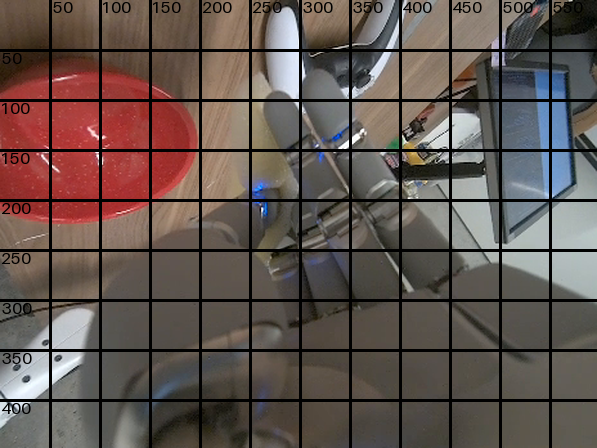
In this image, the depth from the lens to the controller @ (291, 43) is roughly 25.8 cm.
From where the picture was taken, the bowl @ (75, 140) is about 25.0 cm away.
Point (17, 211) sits 21.6 cm from the camera.
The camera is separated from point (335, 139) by 11.4 cm.
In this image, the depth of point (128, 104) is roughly 25.1 cm.
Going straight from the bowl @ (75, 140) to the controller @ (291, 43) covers 21.3 cm.
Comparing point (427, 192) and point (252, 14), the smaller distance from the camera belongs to point (252, 14).
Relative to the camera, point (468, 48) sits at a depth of 52.6 cm.
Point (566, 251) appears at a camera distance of 188.1 cm.
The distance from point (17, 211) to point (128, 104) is 12.3 cm.
